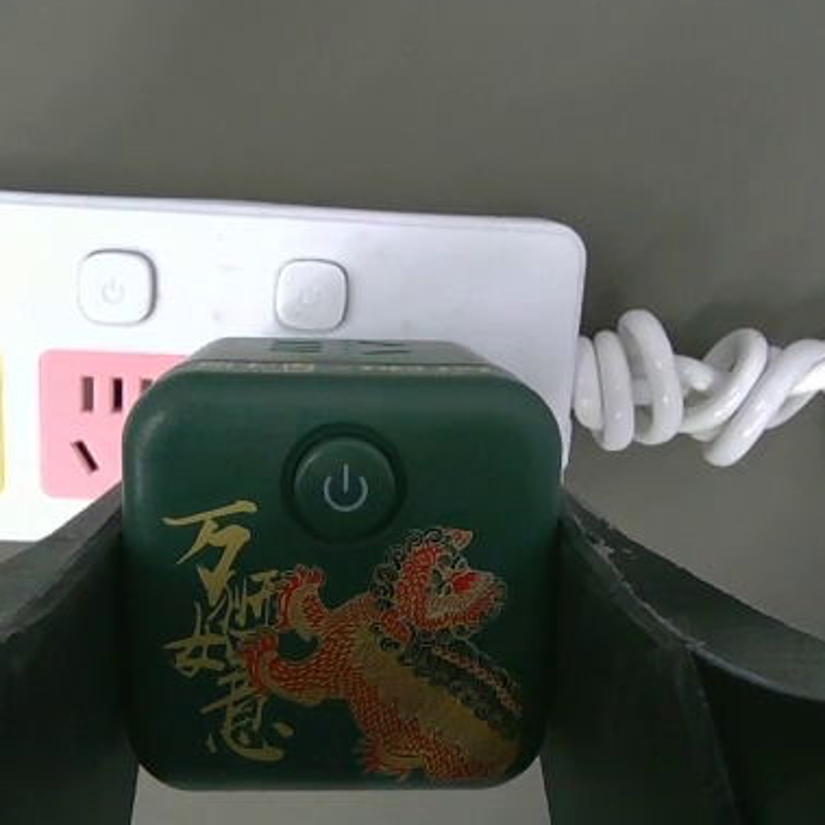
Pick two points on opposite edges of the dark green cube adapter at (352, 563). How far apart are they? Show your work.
Physical size ≈ 5.5 cm
Endpoints: (127, 563), (553, 563)
Apparent size = 553 - 127 = 426 px
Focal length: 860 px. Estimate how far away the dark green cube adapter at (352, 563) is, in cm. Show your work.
Depth = focal length · physical size / apparent size = 860 · 5.5 / 426 = 11.1 cm
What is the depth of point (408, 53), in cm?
20.2
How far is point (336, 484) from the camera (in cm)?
10.7
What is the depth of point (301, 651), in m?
0.109
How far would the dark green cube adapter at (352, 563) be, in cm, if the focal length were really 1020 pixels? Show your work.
Depth = focal length · physical size / apparent size = 1020 · 5.5 / 426 = 13.2 cm
